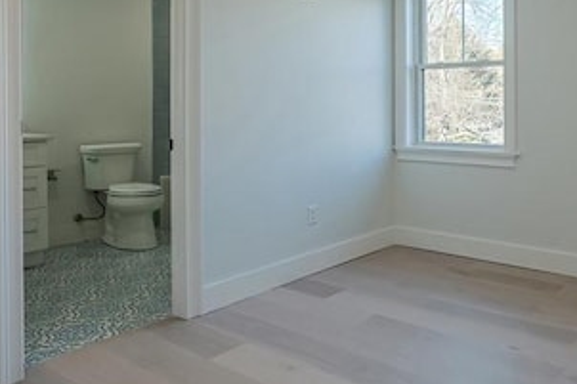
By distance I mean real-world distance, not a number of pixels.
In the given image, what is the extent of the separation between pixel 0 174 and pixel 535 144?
3.03 meters

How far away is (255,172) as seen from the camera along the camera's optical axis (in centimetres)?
349

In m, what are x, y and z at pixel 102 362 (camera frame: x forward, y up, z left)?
(2.83, -0.74, 0.79)

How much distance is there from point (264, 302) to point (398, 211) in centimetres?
158

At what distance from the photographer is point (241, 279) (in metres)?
3.49

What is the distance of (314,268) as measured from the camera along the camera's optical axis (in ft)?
12.8

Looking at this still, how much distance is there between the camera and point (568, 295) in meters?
3.14

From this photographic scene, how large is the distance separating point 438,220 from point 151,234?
7.61 ft

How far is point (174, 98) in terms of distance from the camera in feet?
10.4

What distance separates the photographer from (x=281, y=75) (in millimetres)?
3546

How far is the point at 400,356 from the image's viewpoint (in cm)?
259

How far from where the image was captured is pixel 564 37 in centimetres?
330

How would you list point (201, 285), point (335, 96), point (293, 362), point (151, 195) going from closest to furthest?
point (293, 362) → point (201, 285) → point (335, 96) → point (151, 195)

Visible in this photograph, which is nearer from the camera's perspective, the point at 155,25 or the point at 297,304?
the point at 297,304

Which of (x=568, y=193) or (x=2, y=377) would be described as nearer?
(x=2, y=377)

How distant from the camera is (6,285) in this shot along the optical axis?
8.65 feet

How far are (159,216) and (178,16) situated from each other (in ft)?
8.86

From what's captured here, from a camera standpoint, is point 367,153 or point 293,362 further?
point 367,153

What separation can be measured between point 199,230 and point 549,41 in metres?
2.55

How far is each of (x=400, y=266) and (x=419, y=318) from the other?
37.6 inches

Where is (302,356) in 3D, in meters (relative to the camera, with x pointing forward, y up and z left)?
(2.69, -0.75, -0.09)

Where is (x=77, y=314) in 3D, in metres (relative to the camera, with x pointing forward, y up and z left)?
(3.45, -0.64, 1.10)

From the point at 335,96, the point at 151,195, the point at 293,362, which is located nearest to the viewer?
the point at 293,362
